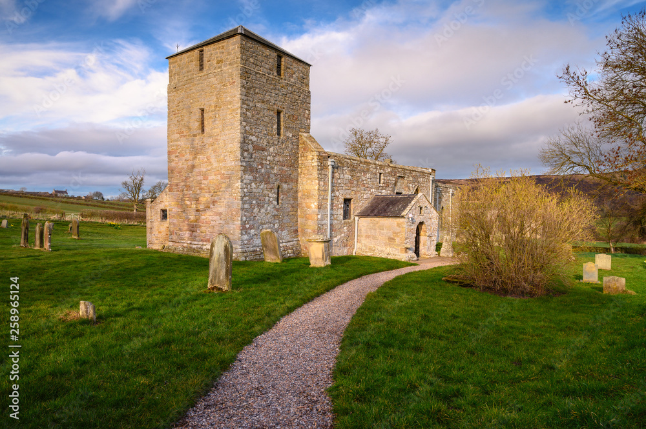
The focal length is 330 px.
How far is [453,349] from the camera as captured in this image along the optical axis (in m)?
5.63

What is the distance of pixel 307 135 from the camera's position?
1745cm

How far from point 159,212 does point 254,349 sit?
15434 mm

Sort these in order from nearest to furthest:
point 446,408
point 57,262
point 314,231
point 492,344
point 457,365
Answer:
point 446,408 → point 457,365 → point 492,344 → point 57,262 → point 314,231

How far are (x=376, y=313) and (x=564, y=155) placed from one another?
14.6m

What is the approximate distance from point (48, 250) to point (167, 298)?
425 inches

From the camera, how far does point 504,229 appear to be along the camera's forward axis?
9.73 metres

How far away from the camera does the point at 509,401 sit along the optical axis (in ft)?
13.3

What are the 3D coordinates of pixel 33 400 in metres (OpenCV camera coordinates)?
(-3.43, 2.22, 3.95)

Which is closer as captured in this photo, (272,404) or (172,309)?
(272,404)

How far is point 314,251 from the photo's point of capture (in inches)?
532

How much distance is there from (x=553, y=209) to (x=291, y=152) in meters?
11.5

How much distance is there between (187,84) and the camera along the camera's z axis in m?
16.0

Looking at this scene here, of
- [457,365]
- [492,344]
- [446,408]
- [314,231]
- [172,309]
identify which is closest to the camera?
[446,408]

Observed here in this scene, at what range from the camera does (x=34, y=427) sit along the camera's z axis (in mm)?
3521

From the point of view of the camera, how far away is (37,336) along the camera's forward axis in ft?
19.1

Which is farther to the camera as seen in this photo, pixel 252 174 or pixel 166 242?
pixel 166 242

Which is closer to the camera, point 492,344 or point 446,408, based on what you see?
point 446,408

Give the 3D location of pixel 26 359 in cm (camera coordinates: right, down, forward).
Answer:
(-441, 215, 495)

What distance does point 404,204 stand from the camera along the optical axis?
57.4 feet

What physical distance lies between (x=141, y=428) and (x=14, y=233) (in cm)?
2381

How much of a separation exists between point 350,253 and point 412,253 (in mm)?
3402

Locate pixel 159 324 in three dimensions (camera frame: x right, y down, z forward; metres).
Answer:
(-3.23, 2.19, 6.60)
